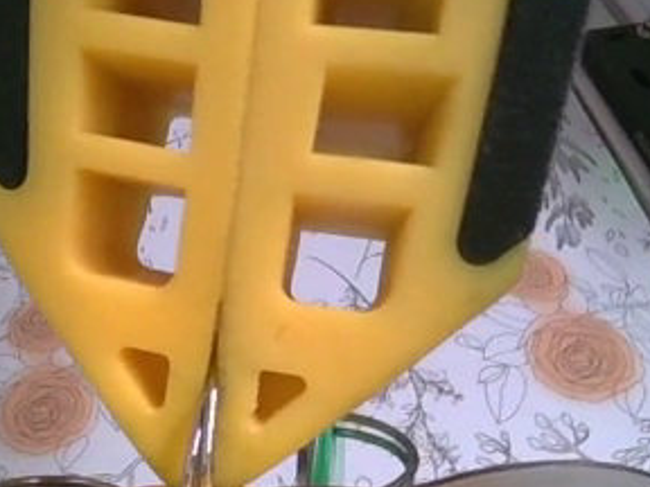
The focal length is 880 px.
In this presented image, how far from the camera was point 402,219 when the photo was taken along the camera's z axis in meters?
0.08

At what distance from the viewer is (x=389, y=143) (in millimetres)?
83

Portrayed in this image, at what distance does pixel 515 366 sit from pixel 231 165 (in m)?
0.28

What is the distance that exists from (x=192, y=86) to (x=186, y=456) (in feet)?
0.12

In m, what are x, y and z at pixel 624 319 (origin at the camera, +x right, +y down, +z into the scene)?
(0.113, 0.029, 0.361)

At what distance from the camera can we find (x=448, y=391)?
1.104 feet

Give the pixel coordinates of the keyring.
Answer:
(204, 472)

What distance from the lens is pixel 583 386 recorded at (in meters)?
0.34

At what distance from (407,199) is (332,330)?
1.4cm

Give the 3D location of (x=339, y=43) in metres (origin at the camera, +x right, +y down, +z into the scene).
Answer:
(0.001, -0.017, 0.073)

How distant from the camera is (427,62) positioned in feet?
0.24

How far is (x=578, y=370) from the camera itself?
0.34 m

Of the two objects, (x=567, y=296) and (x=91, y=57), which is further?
(x=567, y=296)

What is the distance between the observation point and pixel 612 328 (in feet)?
1.17

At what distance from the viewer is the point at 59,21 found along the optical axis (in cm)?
7.5

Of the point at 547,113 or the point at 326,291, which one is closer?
the point at 547,113
